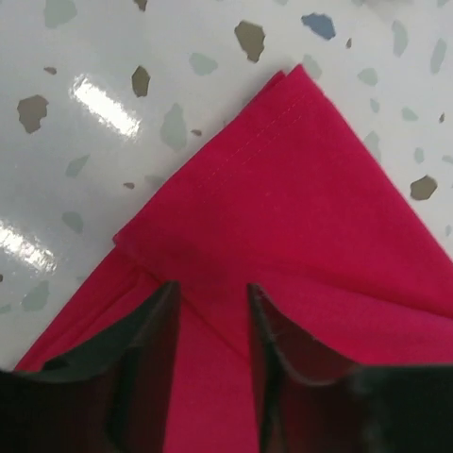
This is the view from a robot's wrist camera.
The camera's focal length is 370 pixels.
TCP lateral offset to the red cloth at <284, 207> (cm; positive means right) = 3.6
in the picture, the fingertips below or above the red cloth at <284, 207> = below
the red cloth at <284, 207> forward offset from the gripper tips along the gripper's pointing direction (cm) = 5.7
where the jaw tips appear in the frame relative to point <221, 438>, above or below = above
